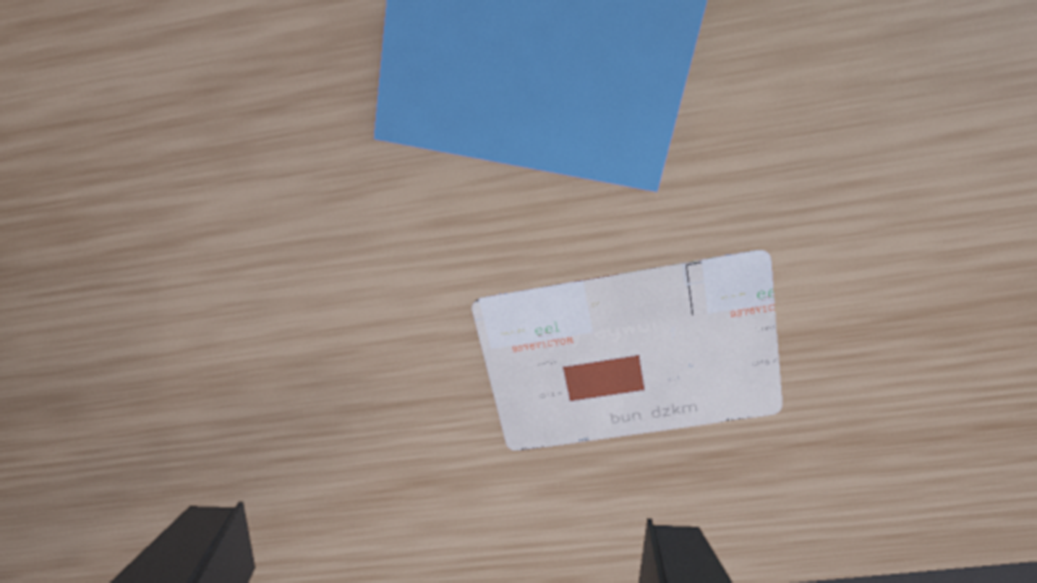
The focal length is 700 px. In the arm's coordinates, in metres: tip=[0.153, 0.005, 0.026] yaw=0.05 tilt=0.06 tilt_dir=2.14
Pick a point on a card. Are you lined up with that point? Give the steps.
Card: at (634, 352)
Where the gripper would land: (495, 306)
Error right in the picture ≈ 0.041 m
Error up in the picture ≈ -0.012 m
Picture right, in the arm's axes = (cos(yaw), sin(yaw)) = (cos(0.05), sin(0.05)) = (0.999, 0.050)
Picture up, in the arm's axes = (-sin(yaw), cos(yaw)) = (-0.050, 0.999)
Move = error right · picture right + error up · picture up = 0.041 · (0.999, 0.050) + (-0.012) · (-0.050, 0.999) = (0.042, -0.010) m
New position = tip + move = (0.153, 0.005) + (0.042, -0.010) = (0.195, -0.005) m
Distance to move = √(0.042² + (-0.010)²) = 0.043 m
Lined up (within 0.02 m)? 0.043 ≥ 0.02, so no
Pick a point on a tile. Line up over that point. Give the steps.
Tile: at (540, 81)
Where the gripper would land: (495, 306)
Error right in the picture ≈ 0.011 m
Error up in the picture ≈ 0.065 m
Picture right, in the arm's axes = (cos(yaw), sin(yaw)) = (cos(0.05), sin(0.05)) = (0.999, 0.050)
Picture up, in the arm's axes = (-sin(yaw), cos(yaw)) = (-0.050, 0.999)
Move = error right · picture right + error up · picture up = 0.011 · (0.999, 0.050) + 0.065 · (-0.050, 0.999) = (0.008, 0.065) m
New position = tip + move = (0.153, 0.005) + (0.008, 0.065) = (0.161, 0.070) m
Distance to move = √(0.008² + 0.065²) = 0.065 m
Lined up already (within 0.02 m)? 0.065 ≥ 0.02, so no
